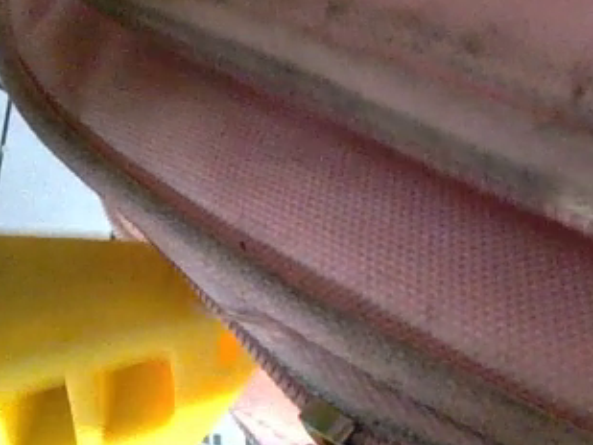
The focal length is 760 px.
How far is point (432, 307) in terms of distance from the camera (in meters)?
0.072

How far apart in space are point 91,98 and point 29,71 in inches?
0.57

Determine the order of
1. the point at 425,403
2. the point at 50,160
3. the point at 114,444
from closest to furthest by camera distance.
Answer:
the point at 425,403 < the point at 114,444 < the point at 50,160

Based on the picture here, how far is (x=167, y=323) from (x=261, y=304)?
0.021m

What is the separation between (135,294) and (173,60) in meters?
0.033

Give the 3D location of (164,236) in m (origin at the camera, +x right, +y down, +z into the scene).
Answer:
(-0.016, 0.002, 0.092)

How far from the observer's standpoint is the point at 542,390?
0.216 feet

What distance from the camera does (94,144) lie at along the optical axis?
0.329ft

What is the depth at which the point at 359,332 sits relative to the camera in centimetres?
7.3

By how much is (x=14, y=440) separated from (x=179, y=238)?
3.3 cm

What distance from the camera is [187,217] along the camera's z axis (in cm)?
8.9

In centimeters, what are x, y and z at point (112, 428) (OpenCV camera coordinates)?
(-2.4, 2.7, 10.0)

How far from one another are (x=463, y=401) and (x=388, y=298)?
0.48 inches

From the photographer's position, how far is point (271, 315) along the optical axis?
81 mm

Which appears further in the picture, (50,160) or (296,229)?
(50,160)

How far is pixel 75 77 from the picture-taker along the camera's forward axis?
0.105 metres

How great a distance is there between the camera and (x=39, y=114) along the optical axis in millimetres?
108

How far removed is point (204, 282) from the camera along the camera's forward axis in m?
0.089

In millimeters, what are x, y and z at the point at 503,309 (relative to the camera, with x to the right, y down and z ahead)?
(19, 8, 69)

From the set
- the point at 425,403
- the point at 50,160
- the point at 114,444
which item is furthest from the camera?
the point at 50,160

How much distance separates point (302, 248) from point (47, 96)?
4.9 centimetres

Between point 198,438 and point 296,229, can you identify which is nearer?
point 296,229
